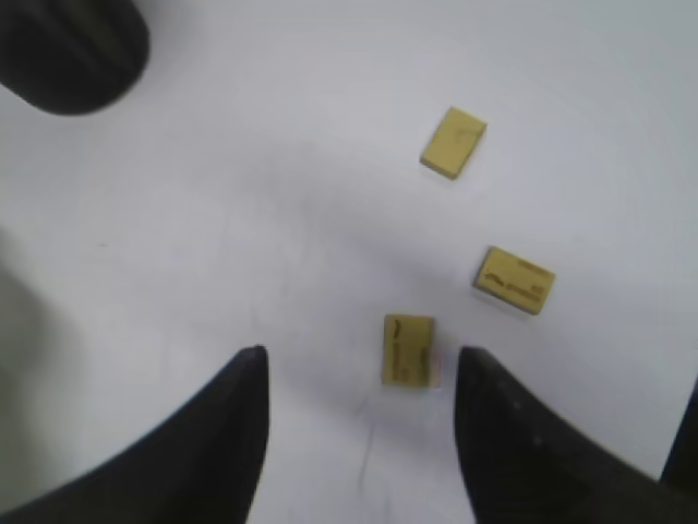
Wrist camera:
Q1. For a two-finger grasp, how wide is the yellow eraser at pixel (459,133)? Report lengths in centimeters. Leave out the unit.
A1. 1.9

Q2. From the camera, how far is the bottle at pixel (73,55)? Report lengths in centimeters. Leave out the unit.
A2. 25.3

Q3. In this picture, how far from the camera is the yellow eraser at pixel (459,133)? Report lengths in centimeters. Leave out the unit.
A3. 25.7

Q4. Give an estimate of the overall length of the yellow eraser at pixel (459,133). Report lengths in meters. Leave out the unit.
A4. 0.031

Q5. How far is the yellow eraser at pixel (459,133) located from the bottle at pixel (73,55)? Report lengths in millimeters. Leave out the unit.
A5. 185

